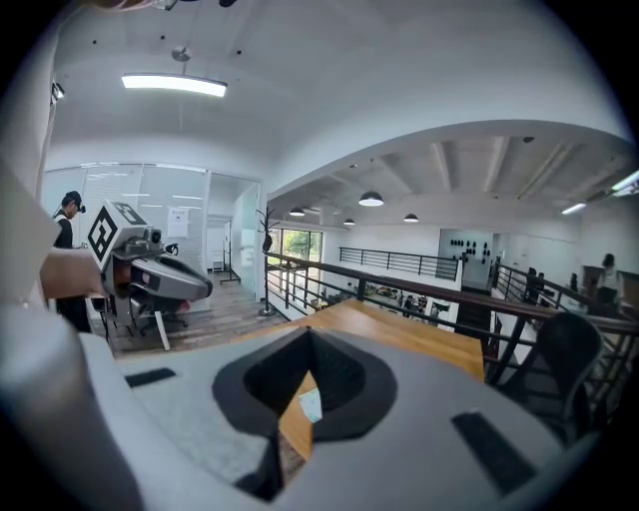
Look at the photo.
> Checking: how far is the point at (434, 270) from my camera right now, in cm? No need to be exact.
459 cm
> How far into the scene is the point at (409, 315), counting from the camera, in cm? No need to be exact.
104 cm
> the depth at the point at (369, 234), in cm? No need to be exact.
628 cm
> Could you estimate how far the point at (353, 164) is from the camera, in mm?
1418 mm
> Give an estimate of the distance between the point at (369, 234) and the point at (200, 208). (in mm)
6035 mm
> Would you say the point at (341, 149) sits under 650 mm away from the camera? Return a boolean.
false
